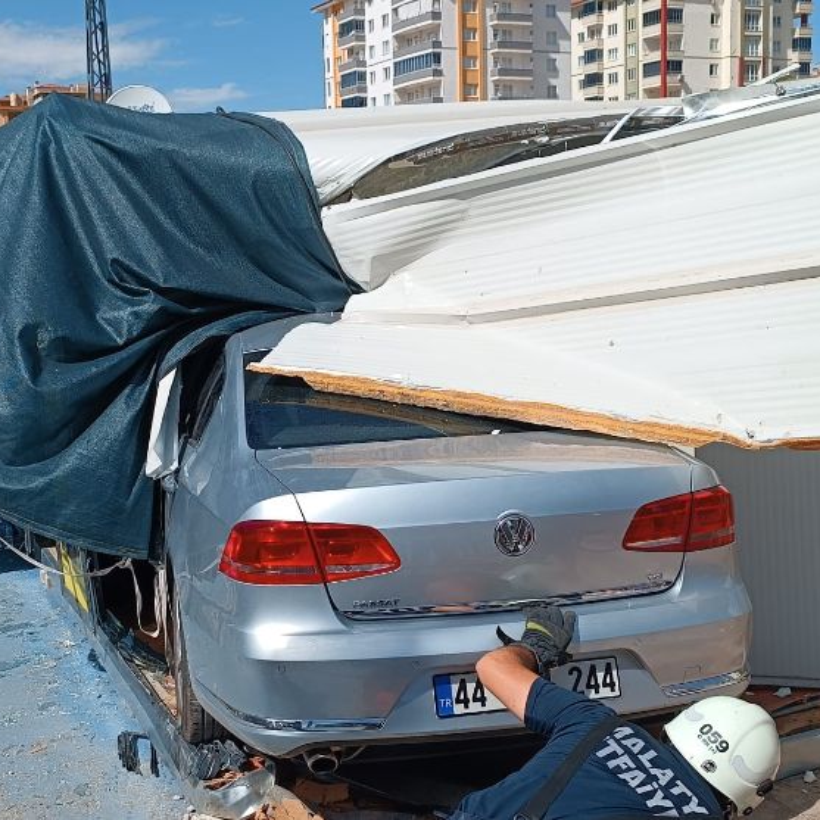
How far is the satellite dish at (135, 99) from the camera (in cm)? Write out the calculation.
Edges: (107, 99), (173, 110)
Physical size ≈ 37.1 cm
Size in the image = sqrt((173 - 107)^2 + (110 - 99)^2) = 67 px
Focal length ≈ 1180 px
Distance from the camera = focal length * physical size / size in the image = 1180 * 37.1 / 67 = 653.4 cm
